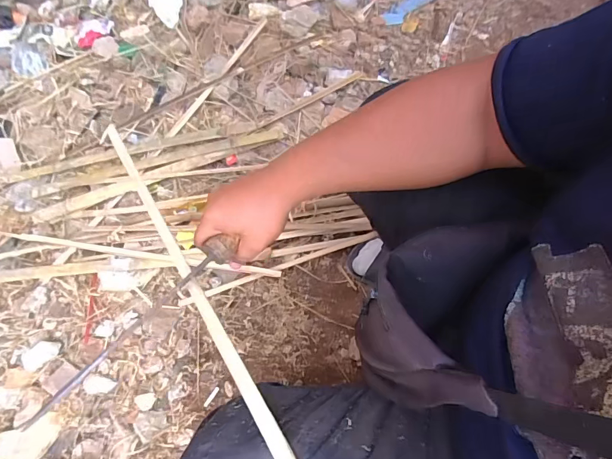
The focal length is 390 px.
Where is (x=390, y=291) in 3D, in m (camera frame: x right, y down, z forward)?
(0.073, 0.053, 0.326)

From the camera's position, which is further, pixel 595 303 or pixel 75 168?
pixel 75 168

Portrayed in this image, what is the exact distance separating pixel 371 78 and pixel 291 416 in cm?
83.2

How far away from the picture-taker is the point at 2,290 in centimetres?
86.0

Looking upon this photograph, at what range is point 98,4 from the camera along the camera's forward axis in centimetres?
117.0

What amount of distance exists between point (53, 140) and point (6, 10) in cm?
46.8

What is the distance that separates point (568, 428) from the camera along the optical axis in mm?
195

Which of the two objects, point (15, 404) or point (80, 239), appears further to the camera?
point (80, 239)

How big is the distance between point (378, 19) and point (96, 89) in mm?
739

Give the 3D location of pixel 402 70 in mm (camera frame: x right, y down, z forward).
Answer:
(251, -403, 1003)

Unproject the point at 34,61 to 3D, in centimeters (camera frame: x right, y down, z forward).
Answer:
(-67.5, -42.0, 106.4)

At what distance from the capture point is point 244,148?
0.93 metres

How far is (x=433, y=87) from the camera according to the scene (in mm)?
361

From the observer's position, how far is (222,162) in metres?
0.94

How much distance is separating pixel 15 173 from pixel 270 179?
0.84 metres

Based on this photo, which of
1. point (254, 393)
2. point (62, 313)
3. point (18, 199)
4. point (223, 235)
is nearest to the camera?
point (254, 393)

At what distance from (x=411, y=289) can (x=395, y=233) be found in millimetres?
131

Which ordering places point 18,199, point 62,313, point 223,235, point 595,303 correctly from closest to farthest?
point 595,303 → point 223,235 → point 62,313 → point 18,199

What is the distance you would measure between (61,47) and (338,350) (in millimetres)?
1048

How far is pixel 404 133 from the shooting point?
363mm

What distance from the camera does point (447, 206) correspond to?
419mm

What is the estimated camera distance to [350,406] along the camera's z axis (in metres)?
0.39

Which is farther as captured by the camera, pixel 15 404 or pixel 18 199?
pixel 18 199
